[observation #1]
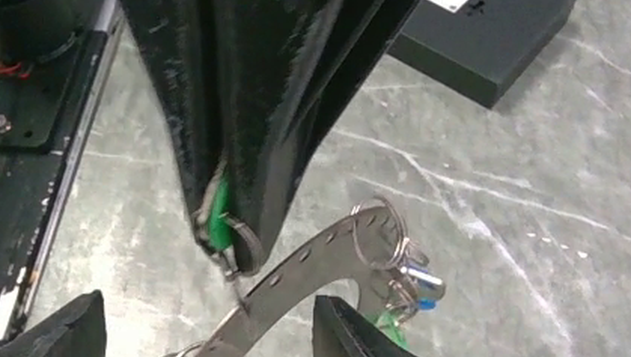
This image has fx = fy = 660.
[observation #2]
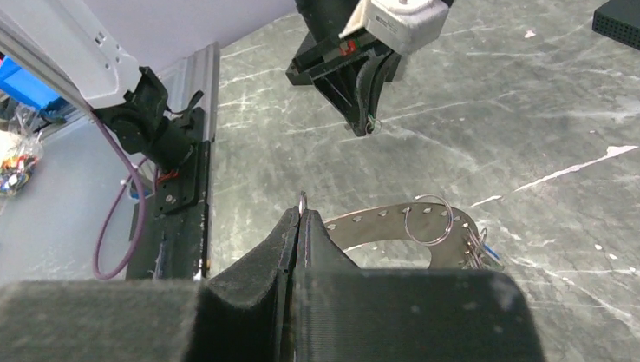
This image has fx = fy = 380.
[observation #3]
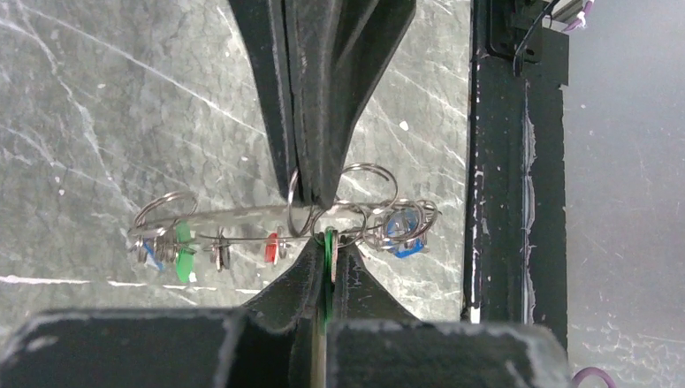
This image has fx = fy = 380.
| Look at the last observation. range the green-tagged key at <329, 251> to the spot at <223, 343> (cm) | 9 |
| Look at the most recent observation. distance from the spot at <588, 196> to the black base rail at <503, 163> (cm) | 12 |
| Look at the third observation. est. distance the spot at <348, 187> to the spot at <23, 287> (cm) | 27 |
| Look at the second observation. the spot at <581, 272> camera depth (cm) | 28 |
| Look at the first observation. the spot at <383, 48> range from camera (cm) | 15 |
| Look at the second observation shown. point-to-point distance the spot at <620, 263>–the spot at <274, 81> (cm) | 48 |
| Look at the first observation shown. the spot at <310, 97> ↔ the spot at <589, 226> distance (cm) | 33 |
